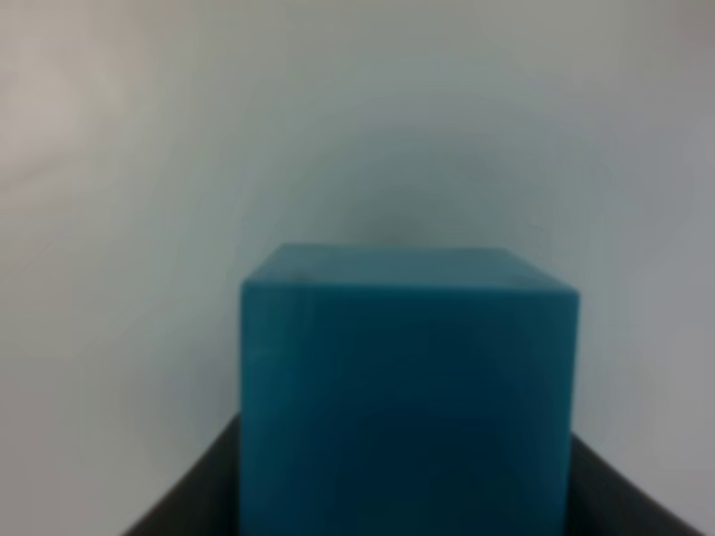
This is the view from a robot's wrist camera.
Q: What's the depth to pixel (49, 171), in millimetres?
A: Roughly 231 millimeters
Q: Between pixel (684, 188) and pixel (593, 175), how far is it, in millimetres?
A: Roughly 43 millimeters
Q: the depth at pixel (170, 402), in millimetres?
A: Roughly 255 millimeters
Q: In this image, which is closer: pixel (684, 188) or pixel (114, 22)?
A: Pixel (114, 22)
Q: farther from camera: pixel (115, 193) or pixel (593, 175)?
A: Pixel (593, 175)
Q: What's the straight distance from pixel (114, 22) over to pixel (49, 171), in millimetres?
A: Roughly 54 millimeters
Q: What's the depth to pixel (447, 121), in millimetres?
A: Roughly 261 millimeters
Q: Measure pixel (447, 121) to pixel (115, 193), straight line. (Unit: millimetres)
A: Roughly 124 millimeters
